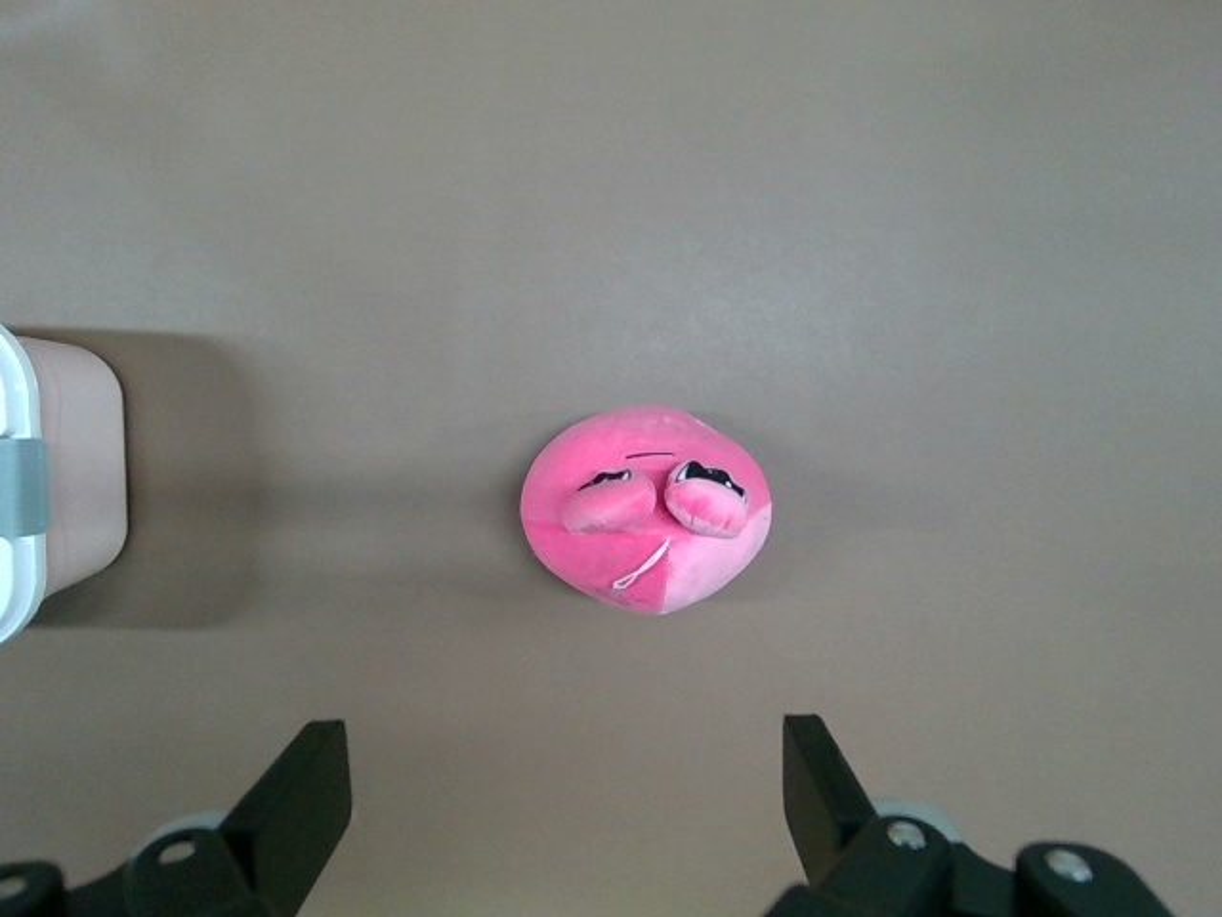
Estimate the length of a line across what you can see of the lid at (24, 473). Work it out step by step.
Physical span ≈ 18.5 cm
Edges: (24, 350), (24, 625)
Span in the image = 625 - 350 = 275 px
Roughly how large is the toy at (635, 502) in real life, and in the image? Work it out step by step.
Physical span ≈ 17.1 cm
Edges: (545, 447), (742, 568)
Span in the image = √((742 - 545)² + (568 - 447)²) = 231 px
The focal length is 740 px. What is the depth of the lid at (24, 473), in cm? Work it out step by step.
Depth = focal length · physical span / span in the image = 740 · 18.5 / 275 = 49.8 cm
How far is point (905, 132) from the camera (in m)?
0.60
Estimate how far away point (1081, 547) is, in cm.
63.9
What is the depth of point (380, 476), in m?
0.63
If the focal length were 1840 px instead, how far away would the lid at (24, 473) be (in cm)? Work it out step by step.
Depth = focal length · physical span / span in the image = 1840 · 18.5 / 275 = 123.8 cm
